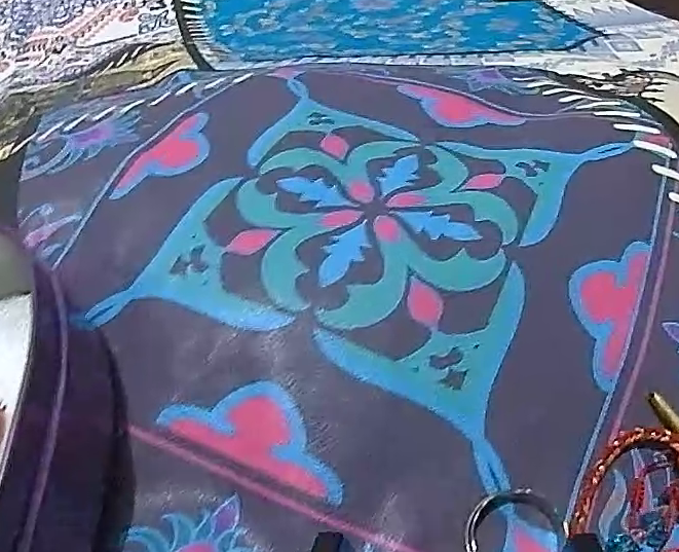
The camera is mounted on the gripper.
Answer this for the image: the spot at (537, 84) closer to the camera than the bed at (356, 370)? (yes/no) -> No
